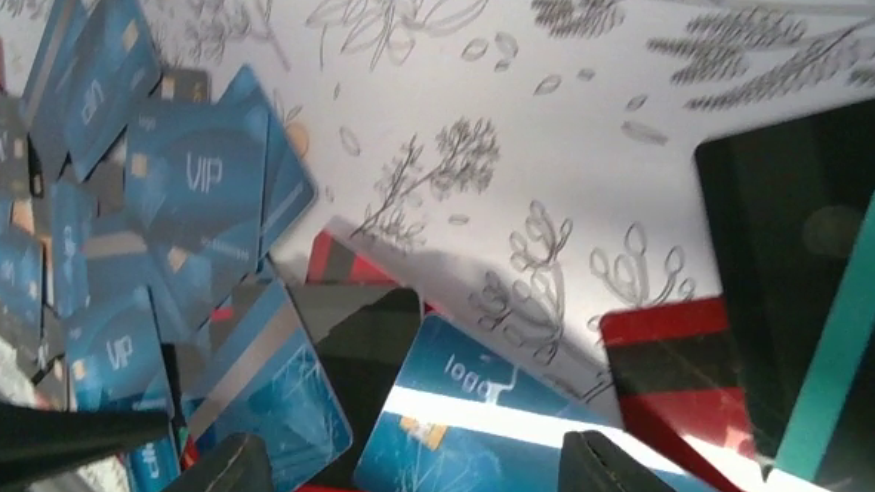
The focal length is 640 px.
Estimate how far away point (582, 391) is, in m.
0.140
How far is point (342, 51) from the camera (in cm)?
17.7
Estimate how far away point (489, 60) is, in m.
0.147
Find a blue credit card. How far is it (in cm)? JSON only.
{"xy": [261, 391], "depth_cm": 19.9}
